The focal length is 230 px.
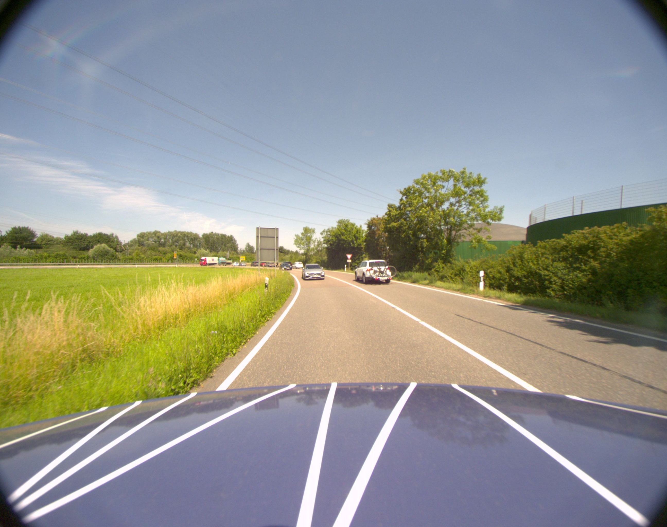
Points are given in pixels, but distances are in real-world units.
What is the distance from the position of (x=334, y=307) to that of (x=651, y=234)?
359 inches

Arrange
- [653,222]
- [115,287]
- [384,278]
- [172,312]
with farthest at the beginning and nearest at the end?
1. [115,287]
2. [384,278]
3. [653,222]
4. [172,312]

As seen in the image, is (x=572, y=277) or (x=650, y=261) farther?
(x=572, y=277)

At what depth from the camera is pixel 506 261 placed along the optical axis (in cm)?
1108

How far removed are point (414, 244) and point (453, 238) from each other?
11.6 ft

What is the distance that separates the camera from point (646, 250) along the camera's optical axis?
6.47m

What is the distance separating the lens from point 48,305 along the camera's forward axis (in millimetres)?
14030

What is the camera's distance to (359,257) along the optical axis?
35.3 metres

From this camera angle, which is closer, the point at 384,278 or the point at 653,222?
the point at 653,222

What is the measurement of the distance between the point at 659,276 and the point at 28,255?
121 m

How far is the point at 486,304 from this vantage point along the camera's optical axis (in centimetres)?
831

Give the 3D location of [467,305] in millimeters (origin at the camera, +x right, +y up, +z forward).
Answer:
(4775, -1396, 8421)

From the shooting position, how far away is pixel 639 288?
633 centimetres

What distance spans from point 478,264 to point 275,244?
578 inches

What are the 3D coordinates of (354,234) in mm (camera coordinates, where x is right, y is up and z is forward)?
(2926, 4750, 34915)

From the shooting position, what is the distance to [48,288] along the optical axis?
2097cm

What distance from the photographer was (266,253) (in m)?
19.4

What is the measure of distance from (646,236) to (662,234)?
271 mm

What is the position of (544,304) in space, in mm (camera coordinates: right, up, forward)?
(6515, -1188, 7293)

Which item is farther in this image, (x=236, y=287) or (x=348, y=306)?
(x=236, y=287)

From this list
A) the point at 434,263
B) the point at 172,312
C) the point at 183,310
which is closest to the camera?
the point at 172,312

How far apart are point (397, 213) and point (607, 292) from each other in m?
15.4

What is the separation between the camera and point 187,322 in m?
6.12
